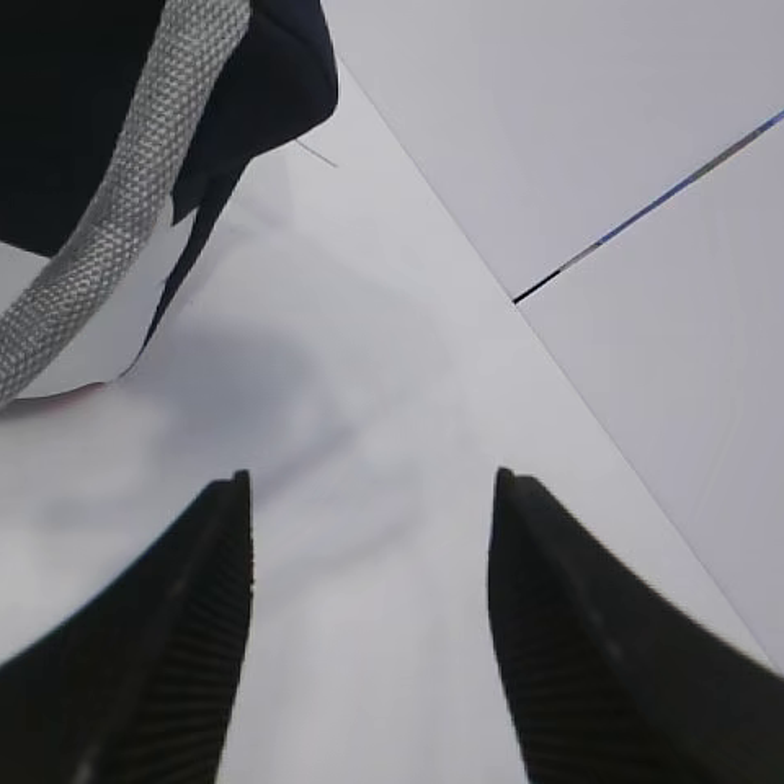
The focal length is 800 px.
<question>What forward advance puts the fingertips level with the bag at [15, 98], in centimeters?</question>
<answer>Looks like 9.5 cm.</answer>
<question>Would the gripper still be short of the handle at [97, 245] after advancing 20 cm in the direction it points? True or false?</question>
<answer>False.</answer>
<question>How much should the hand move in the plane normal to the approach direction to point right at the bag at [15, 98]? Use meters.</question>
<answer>The in-plane displacement from the gripper axis to the bag at [15, 98] amounts to 0.079 m to the left and 0.052 m up.</answer>
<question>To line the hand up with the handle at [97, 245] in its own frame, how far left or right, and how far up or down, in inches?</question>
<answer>Move 2.4 in to the left and 0.8 in up.</answer>
